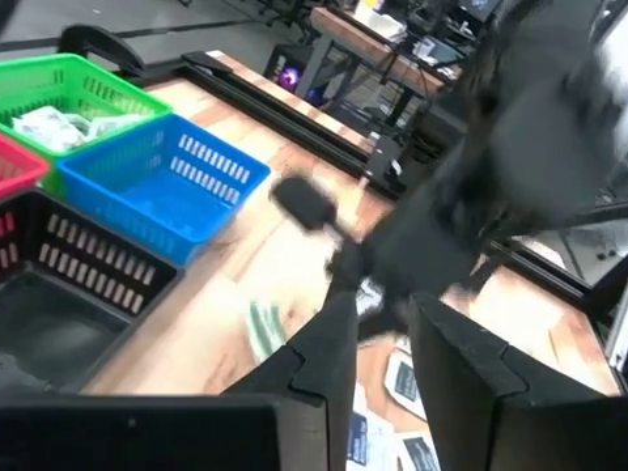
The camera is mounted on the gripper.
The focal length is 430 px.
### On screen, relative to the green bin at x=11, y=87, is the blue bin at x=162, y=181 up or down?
Down

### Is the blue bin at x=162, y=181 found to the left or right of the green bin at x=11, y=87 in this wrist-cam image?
Right

